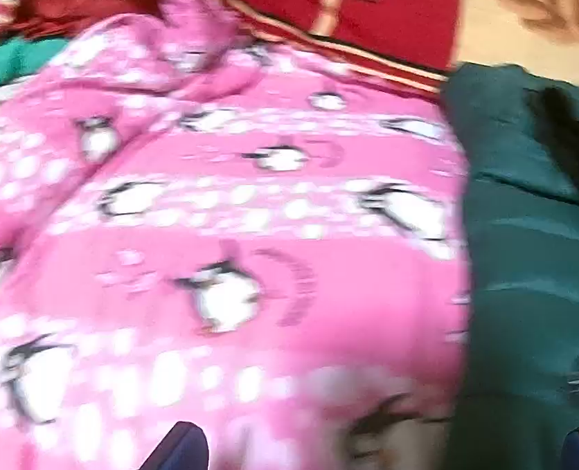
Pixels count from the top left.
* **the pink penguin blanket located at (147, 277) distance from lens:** 22.1 centimeters
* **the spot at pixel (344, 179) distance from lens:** 27.5 centimeters
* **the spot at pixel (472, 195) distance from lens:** 22.3 centimeters
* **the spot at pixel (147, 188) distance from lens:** 30.2 centimeters
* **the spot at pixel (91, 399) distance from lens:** 16.9 centimeters
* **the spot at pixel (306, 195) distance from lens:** 26.5 centimeters
